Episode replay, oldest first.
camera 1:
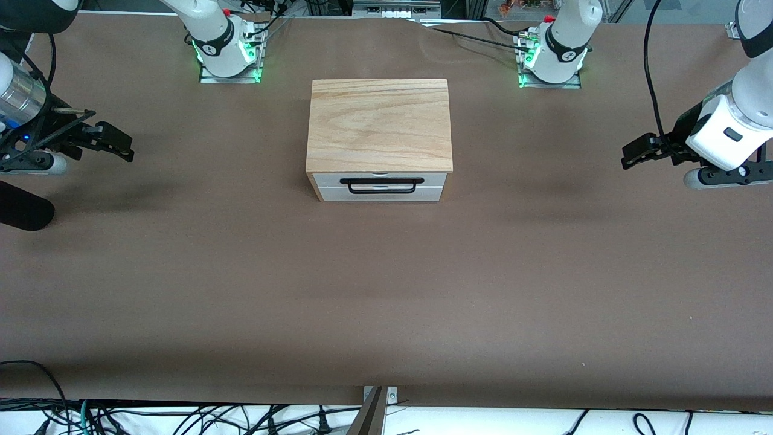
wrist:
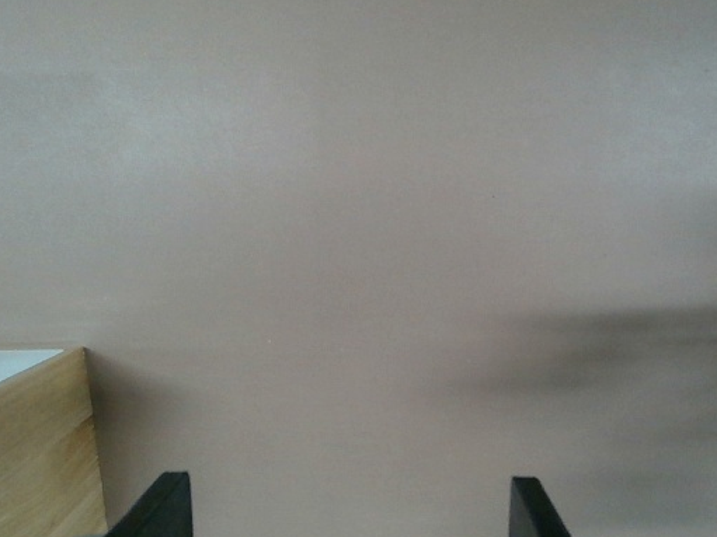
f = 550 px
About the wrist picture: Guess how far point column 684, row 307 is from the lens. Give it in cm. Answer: 54.1 cm
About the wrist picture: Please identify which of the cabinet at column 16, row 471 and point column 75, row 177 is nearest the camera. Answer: The cabinet at column 16, row 471
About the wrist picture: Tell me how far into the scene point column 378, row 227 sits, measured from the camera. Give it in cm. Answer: 54.5 cm
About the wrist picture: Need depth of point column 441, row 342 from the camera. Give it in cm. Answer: 55.9 cm
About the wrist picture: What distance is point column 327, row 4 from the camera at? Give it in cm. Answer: 51.6 cm
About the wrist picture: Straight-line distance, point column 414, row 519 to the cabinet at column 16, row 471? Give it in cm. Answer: 38.9 cm
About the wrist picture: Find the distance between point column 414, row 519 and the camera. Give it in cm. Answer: 59.1 cm
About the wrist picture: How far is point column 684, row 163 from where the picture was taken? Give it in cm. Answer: 52.0 cm
